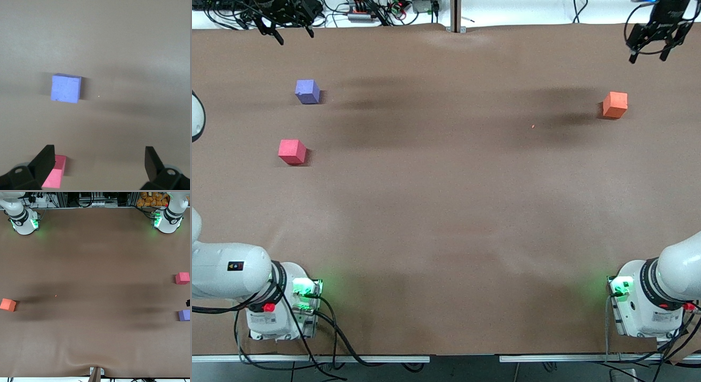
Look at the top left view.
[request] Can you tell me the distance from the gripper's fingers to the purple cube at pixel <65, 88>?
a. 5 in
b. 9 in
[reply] b. 9 in
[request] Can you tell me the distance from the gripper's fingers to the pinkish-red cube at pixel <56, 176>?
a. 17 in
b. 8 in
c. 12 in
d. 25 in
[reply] c. 12 in
